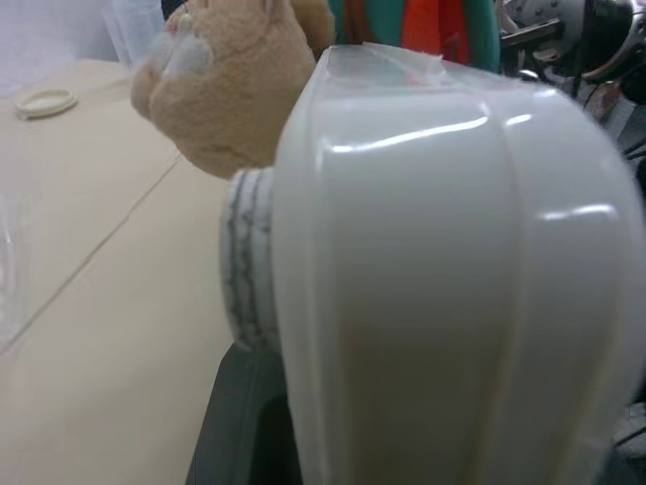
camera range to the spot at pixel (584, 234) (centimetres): 4.6
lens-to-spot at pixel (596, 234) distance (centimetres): 4.5
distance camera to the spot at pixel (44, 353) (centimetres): 29.8
